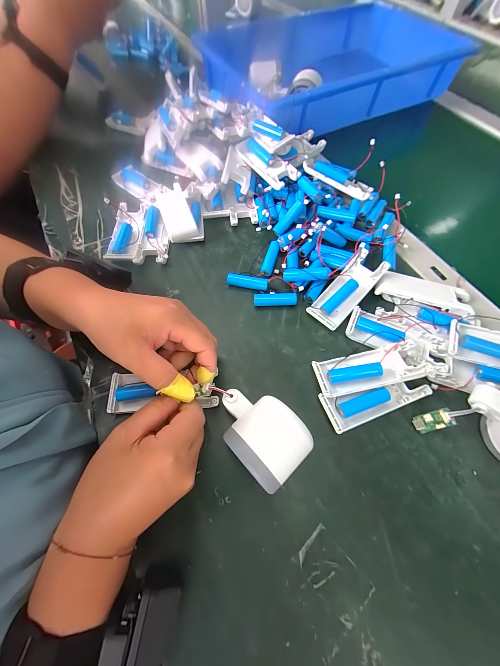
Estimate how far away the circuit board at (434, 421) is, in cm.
23.9
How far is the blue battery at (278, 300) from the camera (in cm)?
30.6
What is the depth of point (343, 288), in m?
0.29
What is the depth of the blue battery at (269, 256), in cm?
32.8
